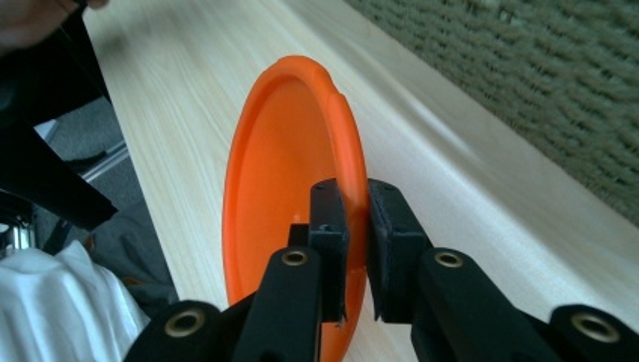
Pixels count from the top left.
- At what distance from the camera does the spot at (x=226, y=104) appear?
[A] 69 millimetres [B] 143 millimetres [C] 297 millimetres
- [C]
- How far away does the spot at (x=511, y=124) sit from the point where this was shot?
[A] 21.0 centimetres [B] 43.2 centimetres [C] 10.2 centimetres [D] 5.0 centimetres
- [A]
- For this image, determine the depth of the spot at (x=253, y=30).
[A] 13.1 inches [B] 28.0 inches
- [A]
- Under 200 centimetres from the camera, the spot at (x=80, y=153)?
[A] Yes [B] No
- [A]
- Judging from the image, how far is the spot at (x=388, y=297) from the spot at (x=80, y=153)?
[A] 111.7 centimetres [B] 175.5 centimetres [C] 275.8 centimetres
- [B]
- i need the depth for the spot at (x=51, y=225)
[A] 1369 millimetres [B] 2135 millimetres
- [A]
